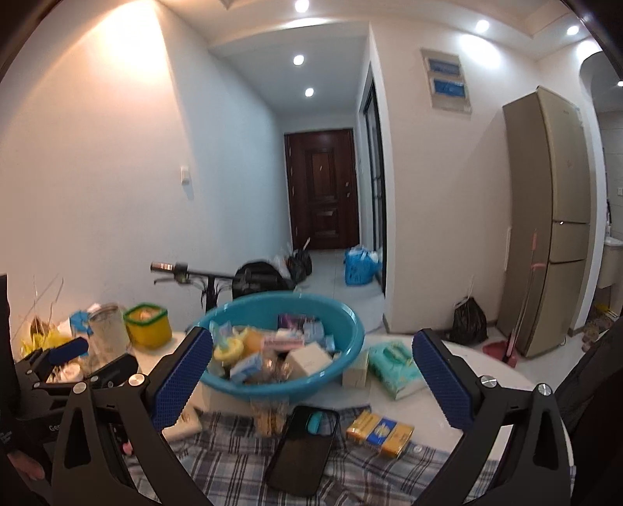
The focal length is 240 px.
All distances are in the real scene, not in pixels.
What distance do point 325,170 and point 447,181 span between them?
2807 millimetres

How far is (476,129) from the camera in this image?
44.39 inches

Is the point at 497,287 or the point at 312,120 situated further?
the point at 312,120

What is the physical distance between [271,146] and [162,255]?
2.483 metres

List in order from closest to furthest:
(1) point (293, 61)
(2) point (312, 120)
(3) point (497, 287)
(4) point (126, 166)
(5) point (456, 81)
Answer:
(4) point (126, 166)
(5) point (456, 81)
(3) point (497, 287)
(1) point (293, 61)
(2) point (312, 120)

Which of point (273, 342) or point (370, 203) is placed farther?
point (370, 203)

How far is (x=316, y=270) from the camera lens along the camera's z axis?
3.319 m

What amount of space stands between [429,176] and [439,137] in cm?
27.8

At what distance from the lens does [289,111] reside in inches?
127.03

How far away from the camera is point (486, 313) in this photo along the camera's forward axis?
4.783 ft

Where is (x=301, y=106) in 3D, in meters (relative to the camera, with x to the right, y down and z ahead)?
(-0.131, -2.306, 3.050)

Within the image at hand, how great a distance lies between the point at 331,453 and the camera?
9.56 inches

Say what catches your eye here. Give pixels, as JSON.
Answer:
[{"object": "plaid cloth", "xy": [234, 463]}]

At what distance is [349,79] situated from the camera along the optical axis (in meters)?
2.161

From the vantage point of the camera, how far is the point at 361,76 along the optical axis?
191.0 cm

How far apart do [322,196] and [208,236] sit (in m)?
2.749

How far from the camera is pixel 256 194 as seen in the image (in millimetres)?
2463

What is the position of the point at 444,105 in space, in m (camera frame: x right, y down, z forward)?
(0.863, -0.995, 1.117)
